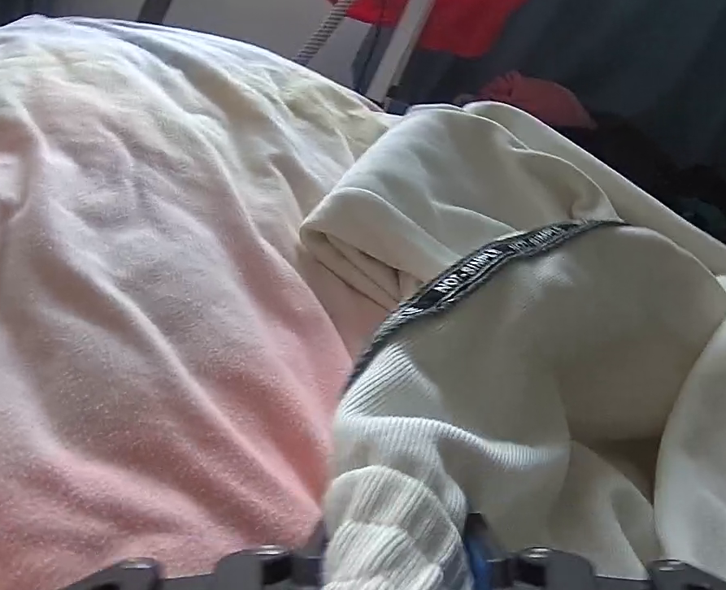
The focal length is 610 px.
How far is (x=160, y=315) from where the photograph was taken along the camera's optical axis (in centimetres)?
22.3

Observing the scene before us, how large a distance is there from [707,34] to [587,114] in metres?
0.48

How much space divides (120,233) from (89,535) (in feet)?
0.47

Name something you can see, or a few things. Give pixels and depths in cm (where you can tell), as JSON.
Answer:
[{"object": "bed cover", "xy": [18, 319], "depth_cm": 19.5}, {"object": "cream sweatshirt", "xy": [546, 350]}]

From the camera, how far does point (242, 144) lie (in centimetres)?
37.3

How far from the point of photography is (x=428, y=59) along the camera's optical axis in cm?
138.0

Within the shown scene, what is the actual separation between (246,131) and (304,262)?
0.443ft

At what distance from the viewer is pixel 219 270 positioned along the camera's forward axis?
25.9cm

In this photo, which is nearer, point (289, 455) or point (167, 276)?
point (289, 455)

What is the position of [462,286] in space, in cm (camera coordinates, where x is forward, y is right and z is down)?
(17.5, 2.9, -0.3)

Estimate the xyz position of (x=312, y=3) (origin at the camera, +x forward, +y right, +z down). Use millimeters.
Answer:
(1523, -149, -805)

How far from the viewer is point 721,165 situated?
1.60m

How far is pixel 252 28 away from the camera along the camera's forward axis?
155.4 centimetres

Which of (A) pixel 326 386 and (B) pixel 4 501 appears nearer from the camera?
(B) pixel 4 501

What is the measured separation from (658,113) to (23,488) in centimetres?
177.9

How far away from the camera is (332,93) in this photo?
1.635 feet

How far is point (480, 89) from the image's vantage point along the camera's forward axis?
1.49m

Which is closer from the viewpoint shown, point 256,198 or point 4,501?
point 4,501
